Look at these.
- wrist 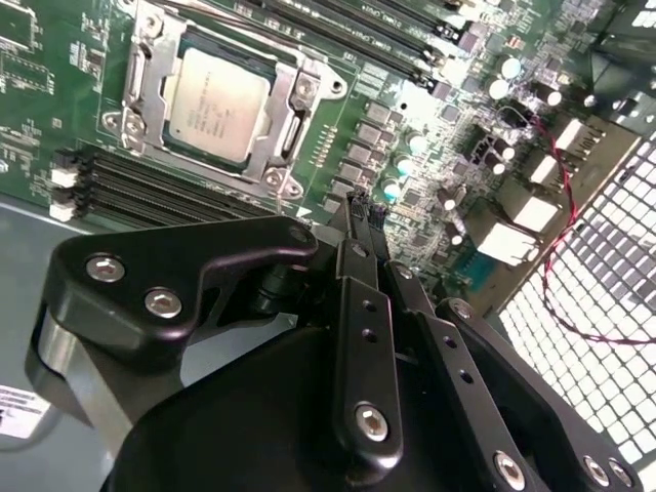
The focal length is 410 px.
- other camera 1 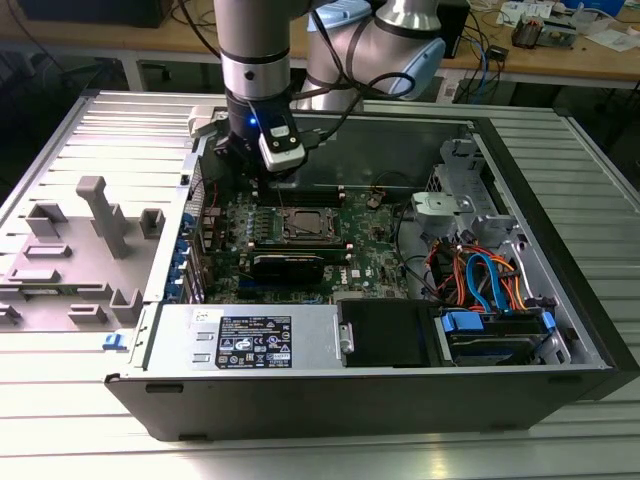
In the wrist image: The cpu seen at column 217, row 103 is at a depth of 181 mm.
